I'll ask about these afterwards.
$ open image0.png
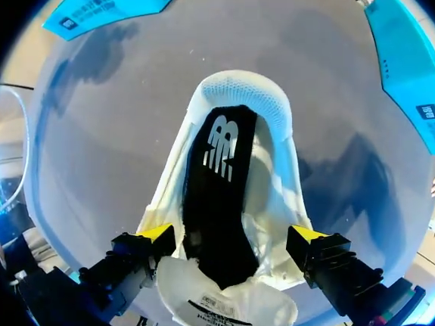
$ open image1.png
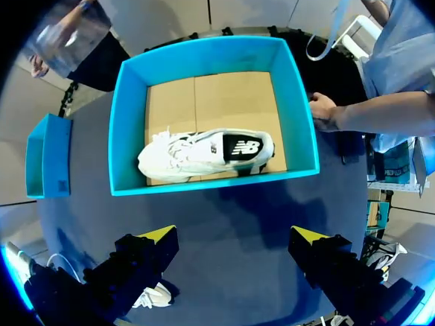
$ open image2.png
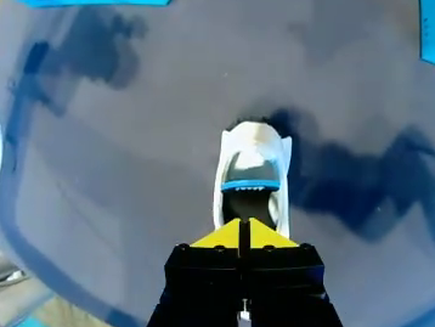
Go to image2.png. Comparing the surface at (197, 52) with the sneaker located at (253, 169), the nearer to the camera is the sneaker located at (253, 169).
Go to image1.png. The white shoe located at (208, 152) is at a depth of 26 cm.
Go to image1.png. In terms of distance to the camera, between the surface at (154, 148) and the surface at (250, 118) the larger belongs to the surface at (250, 118).
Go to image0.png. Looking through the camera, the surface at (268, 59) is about 16 cm away.
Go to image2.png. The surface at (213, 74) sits 34 cm from the camera.
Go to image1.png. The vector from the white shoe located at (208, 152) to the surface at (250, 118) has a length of 17 cm.
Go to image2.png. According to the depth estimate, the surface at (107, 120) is 38 cm from the camera.
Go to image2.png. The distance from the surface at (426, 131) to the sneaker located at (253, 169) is 29 cm.
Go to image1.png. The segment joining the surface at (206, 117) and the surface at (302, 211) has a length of 35 cm.
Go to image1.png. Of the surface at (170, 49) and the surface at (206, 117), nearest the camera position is the surface at (170, 49).
